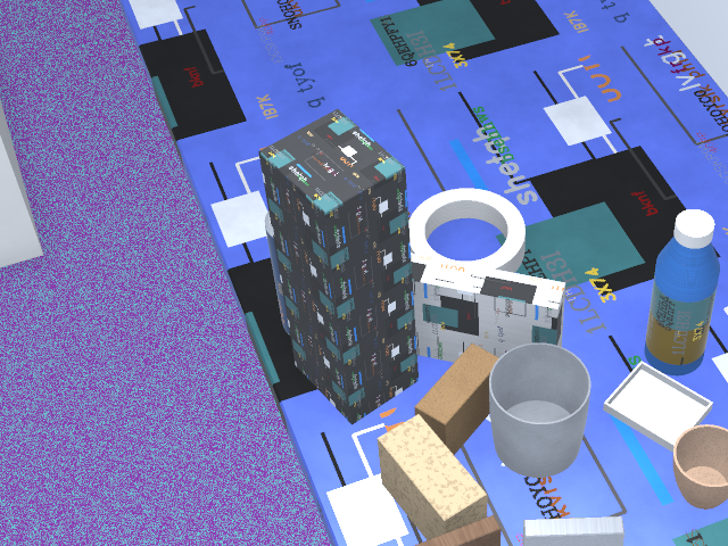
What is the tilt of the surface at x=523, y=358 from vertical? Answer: about 1°
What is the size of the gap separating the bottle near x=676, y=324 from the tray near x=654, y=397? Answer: about 0.6 cm
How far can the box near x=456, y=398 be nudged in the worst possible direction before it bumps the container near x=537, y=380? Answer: about 0.8 cm
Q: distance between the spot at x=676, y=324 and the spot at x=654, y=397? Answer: about 7.1 cm
